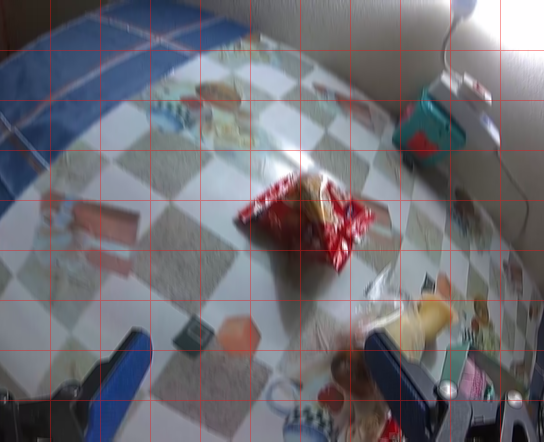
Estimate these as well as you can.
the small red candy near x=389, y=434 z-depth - 6.7 inches
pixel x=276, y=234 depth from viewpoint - 8.4 inches
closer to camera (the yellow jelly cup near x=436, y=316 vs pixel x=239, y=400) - pixel x=239, y=400
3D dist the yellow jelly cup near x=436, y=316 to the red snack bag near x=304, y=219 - 6.1 inches
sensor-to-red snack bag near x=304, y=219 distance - 8.0 inches
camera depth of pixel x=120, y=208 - 7.3 inches
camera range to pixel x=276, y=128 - 10.9 inches
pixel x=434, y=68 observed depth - 11.6 inches
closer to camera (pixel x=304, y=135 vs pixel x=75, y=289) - pixel x=75, y=289
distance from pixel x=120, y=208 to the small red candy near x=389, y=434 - 11.7 inches
